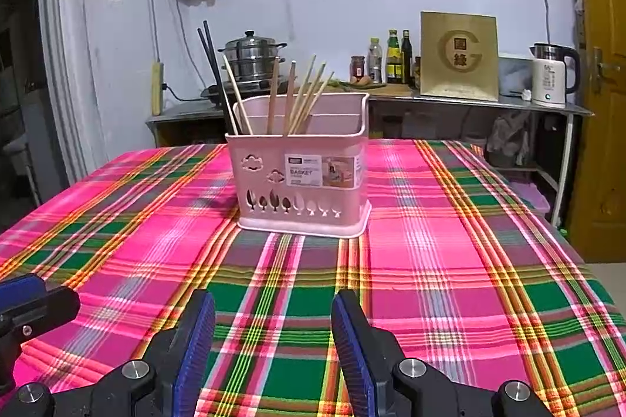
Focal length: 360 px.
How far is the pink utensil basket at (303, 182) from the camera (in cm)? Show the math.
Real size: about 14.3 cm
Edge pixels: (231, 167), (365, 165)
Apparent size = sqrt((365 - 231)^2 + (167 - 165)^2) = 134 px
Depth = focal length * real size / apparent size = 360 * 14.3 / 134 = 38.4 cm
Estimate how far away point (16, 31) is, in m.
2.129
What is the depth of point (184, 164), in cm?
67.5
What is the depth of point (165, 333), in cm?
9.4
